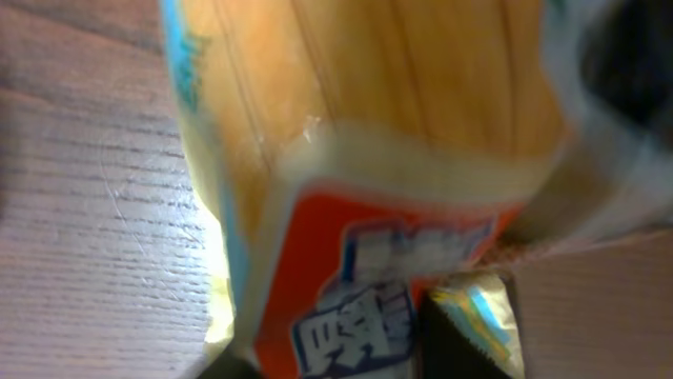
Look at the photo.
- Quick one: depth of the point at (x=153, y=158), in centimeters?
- 9.8 centimeters
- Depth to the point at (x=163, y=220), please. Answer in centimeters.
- 10.6 centimeters
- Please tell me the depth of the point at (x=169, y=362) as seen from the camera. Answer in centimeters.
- 13.0 centimeters
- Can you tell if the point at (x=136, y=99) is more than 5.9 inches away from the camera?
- No
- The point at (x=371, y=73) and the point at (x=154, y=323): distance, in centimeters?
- 11.3 centimeters
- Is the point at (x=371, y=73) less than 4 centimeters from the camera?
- No
